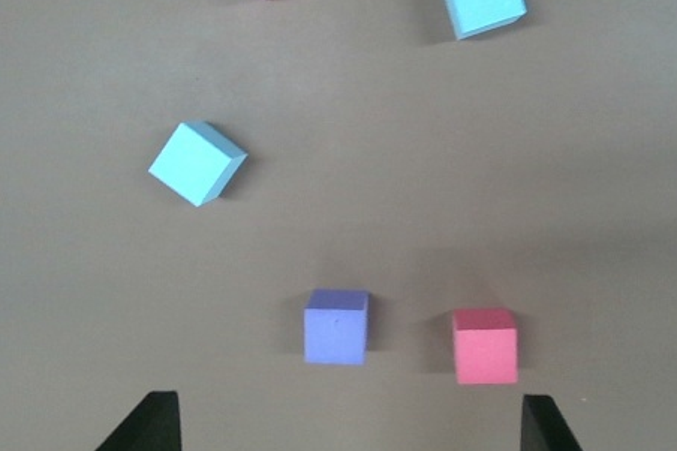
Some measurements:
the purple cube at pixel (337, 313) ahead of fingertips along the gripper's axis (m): 0.420
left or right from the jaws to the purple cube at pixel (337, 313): left
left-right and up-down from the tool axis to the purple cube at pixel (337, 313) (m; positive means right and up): (-0.040, -0.081)
